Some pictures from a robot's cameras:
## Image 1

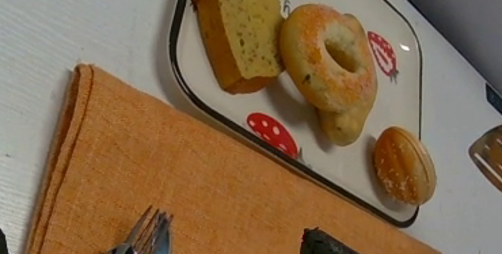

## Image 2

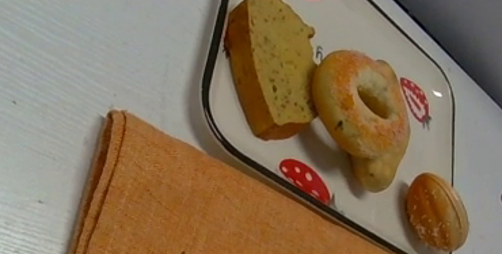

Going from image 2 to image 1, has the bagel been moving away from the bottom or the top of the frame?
the bottom

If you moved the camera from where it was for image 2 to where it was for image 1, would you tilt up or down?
down

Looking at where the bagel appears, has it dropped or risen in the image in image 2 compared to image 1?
dropped

